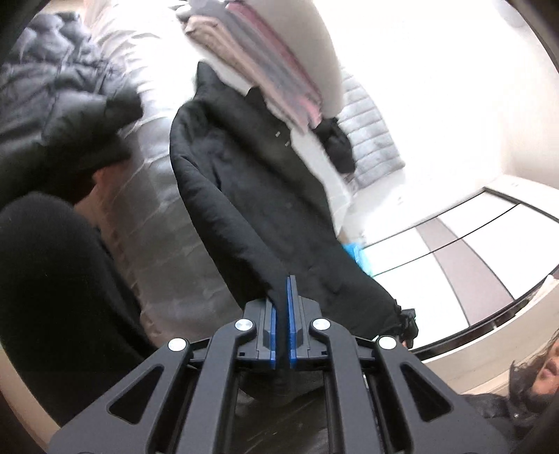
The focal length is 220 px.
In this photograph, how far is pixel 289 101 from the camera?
35.77 inches

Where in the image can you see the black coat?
[252,182]

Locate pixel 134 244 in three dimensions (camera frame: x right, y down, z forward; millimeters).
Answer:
(-251, 27, 315)

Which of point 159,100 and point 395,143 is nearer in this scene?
point 159,100

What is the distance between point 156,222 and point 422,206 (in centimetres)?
239.2

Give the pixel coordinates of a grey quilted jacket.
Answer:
(52,80)

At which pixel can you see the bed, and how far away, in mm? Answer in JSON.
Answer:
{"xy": [157, 196], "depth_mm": 270}

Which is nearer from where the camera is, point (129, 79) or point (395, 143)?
point (129, 79)

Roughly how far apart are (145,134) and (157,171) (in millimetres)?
63

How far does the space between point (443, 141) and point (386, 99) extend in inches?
30.01

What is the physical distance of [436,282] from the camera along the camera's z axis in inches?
44.48

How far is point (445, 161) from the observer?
1.71 m

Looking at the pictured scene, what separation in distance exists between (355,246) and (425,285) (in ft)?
2.49

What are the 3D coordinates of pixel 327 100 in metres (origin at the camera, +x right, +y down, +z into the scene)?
(0.254, -0.674, 0.969)

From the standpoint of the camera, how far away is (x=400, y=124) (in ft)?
5.82

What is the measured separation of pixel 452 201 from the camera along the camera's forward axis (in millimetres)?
1795

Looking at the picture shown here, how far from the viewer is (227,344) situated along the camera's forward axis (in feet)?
0.23

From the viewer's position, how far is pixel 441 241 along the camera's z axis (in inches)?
57.47

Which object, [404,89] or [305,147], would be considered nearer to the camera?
[305,147]

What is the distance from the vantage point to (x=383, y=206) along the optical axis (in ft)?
6.85
